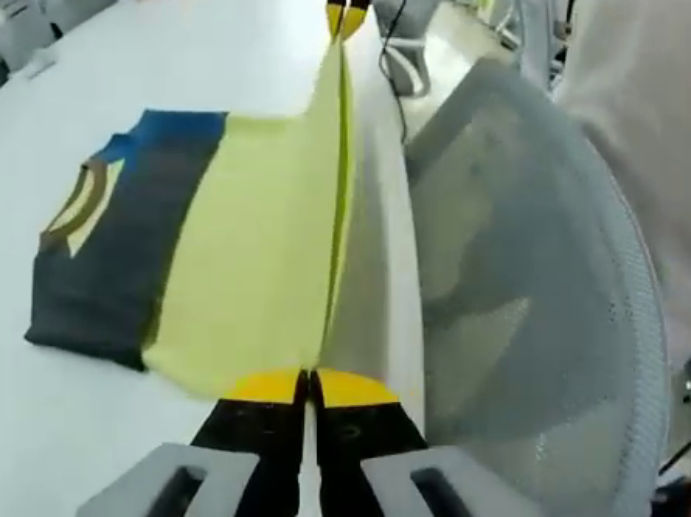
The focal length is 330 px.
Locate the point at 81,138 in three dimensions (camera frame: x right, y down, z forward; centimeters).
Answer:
(-41.9, -17.9, 37.4)

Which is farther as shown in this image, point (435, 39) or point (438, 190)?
point (435, 39)

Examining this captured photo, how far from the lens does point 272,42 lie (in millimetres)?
573

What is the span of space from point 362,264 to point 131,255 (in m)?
0.232

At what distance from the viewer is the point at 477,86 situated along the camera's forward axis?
0.313 metres

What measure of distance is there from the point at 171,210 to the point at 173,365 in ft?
0.556

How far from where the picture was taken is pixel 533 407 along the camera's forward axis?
0.592 feet

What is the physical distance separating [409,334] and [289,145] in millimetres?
267

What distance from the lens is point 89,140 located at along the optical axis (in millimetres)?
372

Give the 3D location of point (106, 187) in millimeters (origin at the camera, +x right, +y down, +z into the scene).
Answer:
(-295, -81, 323)

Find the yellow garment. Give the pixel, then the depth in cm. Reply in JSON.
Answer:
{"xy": [256, 253], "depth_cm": 30.7}

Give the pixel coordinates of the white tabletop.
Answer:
(14, 393)

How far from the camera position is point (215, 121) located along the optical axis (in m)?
0.391

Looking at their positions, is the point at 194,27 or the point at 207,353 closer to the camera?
the point at 207,353

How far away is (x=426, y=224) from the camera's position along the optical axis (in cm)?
35.6

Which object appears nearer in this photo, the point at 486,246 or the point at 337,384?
the point at 337,384

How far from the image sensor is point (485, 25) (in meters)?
3.440

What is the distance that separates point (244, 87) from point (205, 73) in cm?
10.7

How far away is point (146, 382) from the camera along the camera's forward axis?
228 millimetres
